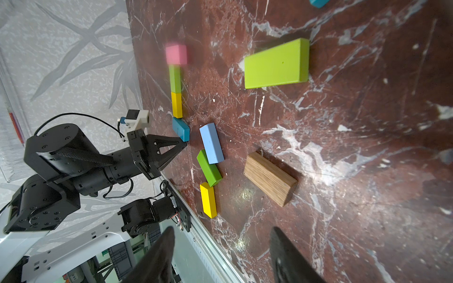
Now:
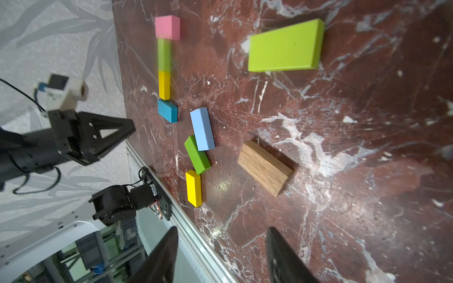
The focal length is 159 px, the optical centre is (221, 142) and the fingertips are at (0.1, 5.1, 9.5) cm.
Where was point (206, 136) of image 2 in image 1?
[215, 149]
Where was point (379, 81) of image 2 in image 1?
[367, 89]
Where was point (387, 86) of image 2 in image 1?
[375, 93]
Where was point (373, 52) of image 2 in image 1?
[357, 63]
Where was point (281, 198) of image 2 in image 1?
[289, 208]
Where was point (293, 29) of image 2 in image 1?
[280, 49]
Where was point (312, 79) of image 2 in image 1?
[304, 91]
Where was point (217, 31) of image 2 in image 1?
[217, 54]
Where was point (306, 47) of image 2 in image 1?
[292, 64]
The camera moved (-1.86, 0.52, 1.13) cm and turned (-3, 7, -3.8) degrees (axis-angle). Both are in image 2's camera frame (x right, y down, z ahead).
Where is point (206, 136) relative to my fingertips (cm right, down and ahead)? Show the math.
Same point in image 1: (215, 149)
Lens distortion: small
Corrected for the turn = (215, 149) rotated by (3, -7, 3.8) degrees = (195, 140)
Disparity in x = 195 − 206 = -11 px
Pixels from centre = 195 − 221 = -26 px
Depth = (focal length × move right − pixels from centre × move ahead) ÷ disparity = (159 × (-1.86) − (-26) × 1.13) ÷ (-11) = (-295.74 − (-29.38)) ÷ (-11) = -266.36 ÷ (-11) = 24.2 cm
Right of the camera = (x − centre x) × depth ÷ focal length = (206 − 221) × 24.2 ÷ 159 = -2.3 cm
Down from the camera = (y − centre y) × depth ÷ focal length = (136 − 142) × 24.2 ÷ 159 = -0.9 cm
Offset = (right, down, depth) − fingertips = (-2.3, -0.9, 24.2) − (0.1, 5.1, 9.5) = (-2.4, -6.0, 14.7) cm
Between the fingers? no
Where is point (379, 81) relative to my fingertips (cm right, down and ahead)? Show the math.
Same point in image 1: (367, 89)
Lens distortion: small
Corrected for the turn = (367, 89) rotated by (3, -7, 3.8) degrees = (340, 94)
Disparity in x = 340 − 379 = -39 px
Pixels from centre = 340 − 221 = 119 px
Depth = (focal length × move right − pixels from centre × move ahead) ÷ disparity = (159 × (-1.86) − 119 × 1.13) ÷ (-39) = (-295.74 − 134.47) ÷ (-39) = -430.21 ÷ (-39) = 11.0 cm
Right of the camera ≈ 11.0 cm
Down from the camera ≈ -3.9 cm
Offset = (right, down, depth) − fingertips = (11.0, -3.9, 11.0) − (0.1, 5.1, 9.5) = (10.9, -9.0, 1.5) cm
Between the fingers? no
